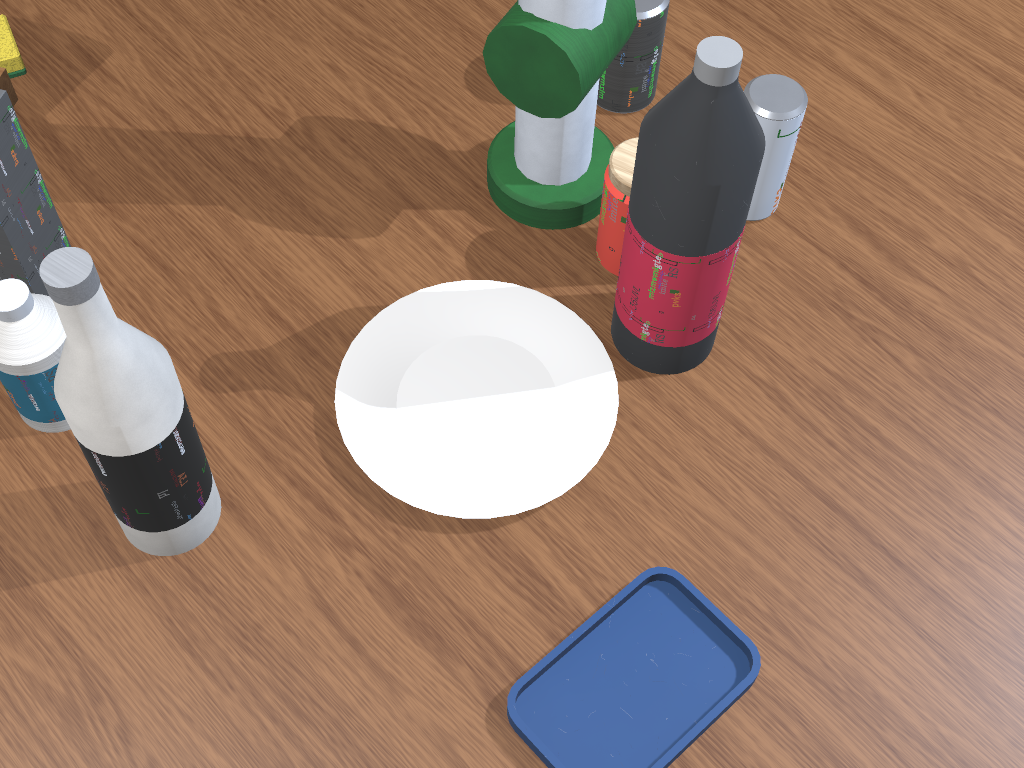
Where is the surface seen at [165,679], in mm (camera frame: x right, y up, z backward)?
(-247, -210, -918)

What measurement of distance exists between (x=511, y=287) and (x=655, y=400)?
15.7 cm

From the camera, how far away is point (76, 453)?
3.336 ft

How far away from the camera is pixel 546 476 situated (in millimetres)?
1000

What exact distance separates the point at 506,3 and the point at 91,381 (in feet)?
2.282

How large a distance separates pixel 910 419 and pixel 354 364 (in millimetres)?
455

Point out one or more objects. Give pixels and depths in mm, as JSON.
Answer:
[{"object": "plate", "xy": [476, 399], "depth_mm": 1048}]

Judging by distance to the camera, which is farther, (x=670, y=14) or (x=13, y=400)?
(x=670, y=14)

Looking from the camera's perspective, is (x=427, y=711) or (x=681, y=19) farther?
(x=681, y=19)

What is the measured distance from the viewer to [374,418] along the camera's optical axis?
1.028 m

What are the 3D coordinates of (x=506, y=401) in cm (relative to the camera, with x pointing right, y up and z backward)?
(-0.4, -1.4, -104.7)

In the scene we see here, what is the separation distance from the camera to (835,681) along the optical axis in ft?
3.042

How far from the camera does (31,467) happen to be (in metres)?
1.009

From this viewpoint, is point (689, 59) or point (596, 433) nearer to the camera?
point (596, 433)

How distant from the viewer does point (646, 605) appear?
0.953 metres

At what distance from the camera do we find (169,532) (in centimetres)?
94.1

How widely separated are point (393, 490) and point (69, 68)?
1.898 ft

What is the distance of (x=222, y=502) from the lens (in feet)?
3.267
